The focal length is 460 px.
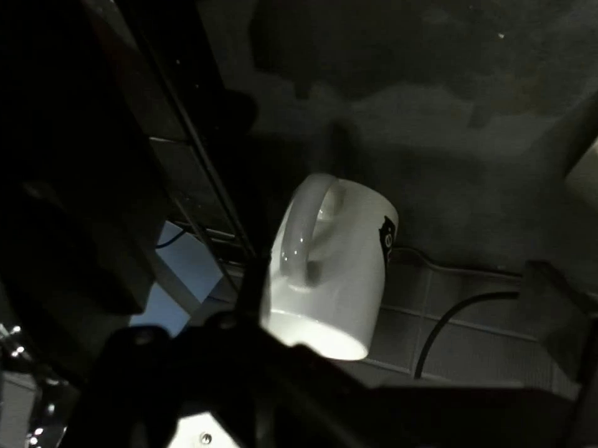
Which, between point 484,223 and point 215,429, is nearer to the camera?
point 484,223

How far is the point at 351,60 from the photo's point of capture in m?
0.237

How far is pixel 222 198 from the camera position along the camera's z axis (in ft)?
0.980

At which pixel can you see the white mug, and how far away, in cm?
(349, 267), 28.3 cm

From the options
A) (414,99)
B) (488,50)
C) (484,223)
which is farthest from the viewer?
(484,223)

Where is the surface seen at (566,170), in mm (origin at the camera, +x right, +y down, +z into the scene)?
(149, -30, 250)

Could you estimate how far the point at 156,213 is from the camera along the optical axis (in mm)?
215

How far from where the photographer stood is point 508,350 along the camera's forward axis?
34.0 centimetres

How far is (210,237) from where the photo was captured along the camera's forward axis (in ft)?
1.131

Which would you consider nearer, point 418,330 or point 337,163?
point 337,163

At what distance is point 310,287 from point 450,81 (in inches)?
5.39

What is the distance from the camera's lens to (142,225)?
20.5cm

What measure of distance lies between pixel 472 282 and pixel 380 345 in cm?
9.1

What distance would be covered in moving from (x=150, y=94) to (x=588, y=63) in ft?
0.665

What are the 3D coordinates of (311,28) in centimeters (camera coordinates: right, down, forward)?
(0.6, -9.7, 22.8)

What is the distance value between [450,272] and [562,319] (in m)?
0.246

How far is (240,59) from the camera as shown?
0.258 m

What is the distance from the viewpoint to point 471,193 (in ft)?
0.955
